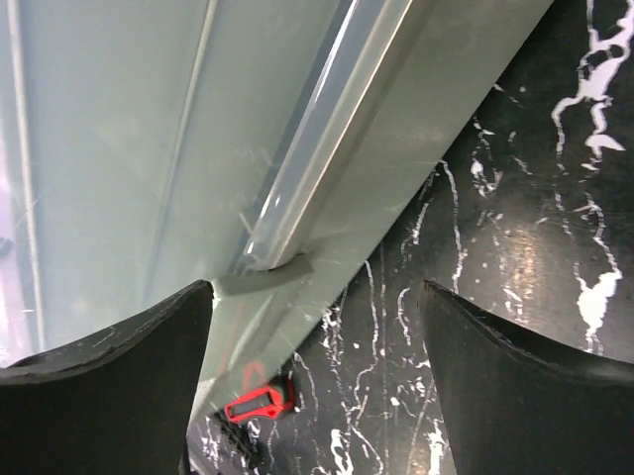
1. Is it the spot at pixel column 418, row 352 or the latch near column 265, row 280 that's farther from the camera?
the spot at pixel column 418, row 352
2. What is the direct line distance between the latch near column 265, row 280 and the spot at pixel column 416, row 346? A rough figure will do.
approximately 12 centimetres
3. distance camera the spot at pixel column 427, row 237
A rough figure will do.
approximately 24 centimetres
4. Which sits closer to the camera, the spot at pixel column 404, row 285 or the spot at pixel column 314, row 419, in this frame?
the spot at pixel column 404, row 285
5. I wonder if the spot at pixel column 197, row 427 is further away from the camera than the spot at pixel column 285, row 392.
yes
6. Please give distance of the spot at pixel column 418, row 352 from the spot at pixel column 197, row 427. A rough figure will do.
approximately 50 centimetres
7. Estimate how far from the lens the spot at pixel column 416, row 346 is. A rough figure will do.
approximately 26 centimetres
